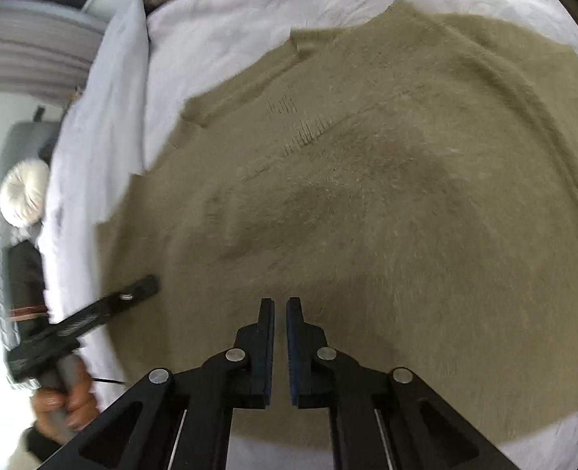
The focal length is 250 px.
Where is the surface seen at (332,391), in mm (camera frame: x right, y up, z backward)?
(14, -47, -64)

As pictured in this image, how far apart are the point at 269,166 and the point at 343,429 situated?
0.15 metres

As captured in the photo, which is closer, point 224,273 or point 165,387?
point 165,387

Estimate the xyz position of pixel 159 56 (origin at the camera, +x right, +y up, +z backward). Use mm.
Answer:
(-223, 319, -309)

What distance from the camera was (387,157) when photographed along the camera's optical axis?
0.13 meters

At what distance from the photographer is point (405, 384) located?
61 mm

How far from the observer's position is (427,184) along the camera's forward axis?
117mm

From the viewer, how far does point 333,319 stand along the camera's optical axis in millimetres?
132

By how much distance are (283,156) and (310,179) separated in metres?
0.03

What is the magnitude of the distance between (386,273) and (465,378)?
0.08 m

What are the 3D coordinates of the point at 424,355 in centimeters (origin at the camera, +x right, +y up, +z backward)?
(7.3, -6.3, -10.7)

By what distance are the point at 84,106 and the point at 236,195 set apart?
2.548 feet

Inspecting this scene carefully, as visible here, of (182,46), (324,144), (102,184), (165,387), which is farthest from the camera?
(102,184)

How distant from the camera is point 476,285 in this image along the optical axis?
0.328 ft

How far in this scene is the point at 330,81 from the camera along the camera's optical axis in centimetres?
14.5

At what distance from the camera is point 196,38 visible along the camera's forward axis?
0.788ft

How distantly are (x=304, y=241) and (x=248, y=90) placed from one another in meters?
0.14

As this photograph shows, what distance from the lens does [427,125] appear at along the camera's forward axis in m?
0.12

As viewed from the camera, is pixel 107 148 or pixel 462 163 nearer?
pixel 462 163

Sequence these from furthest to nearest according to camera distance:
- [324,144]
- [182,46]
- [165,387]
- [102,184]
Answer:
[102,184] → [182,46] → [324,144] → [165,387]

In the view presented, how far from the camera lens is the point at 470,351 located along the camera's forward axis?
0.313ft

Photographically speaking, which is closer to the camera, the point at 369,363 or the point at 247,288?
the point at 369,363

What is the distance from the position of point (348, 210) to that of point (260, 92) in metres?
0.12
